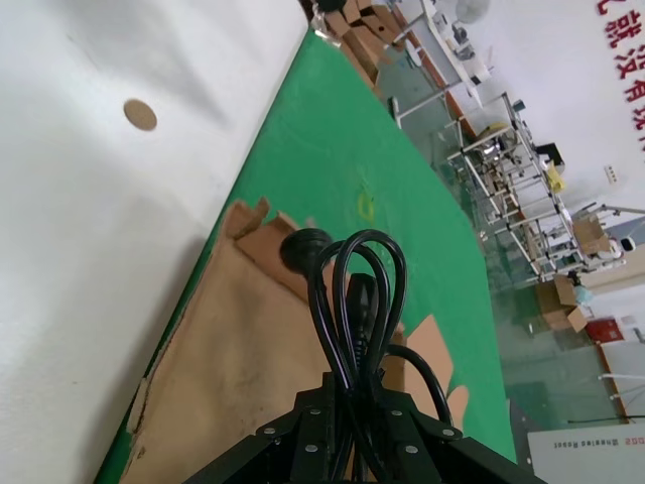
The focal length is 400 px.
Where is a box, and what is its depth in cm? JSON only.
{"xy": [560, 312], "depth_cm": 463.6}
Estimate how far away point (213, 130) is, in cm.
35.5
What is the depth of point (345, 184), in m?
0.499
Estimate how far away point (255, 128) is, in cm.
40.6
